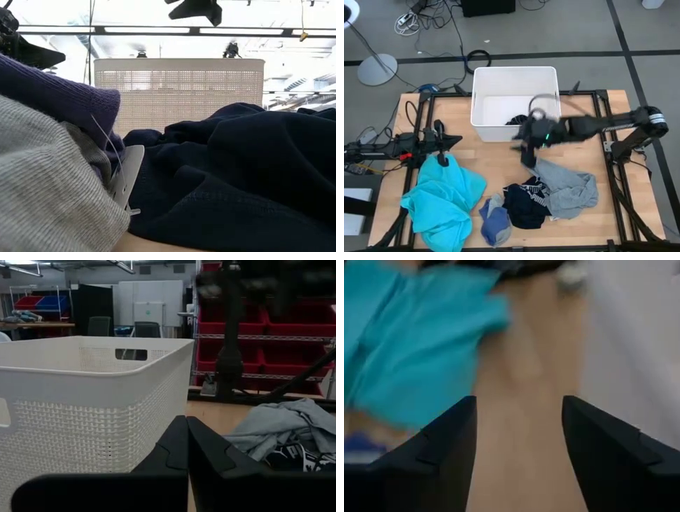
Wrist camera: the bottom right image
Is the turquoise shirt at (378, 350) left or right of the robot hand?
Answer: The turquoise shirt at (378, 350)? left.
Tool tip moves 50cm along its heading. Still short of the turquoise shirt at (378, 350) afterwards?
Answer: no
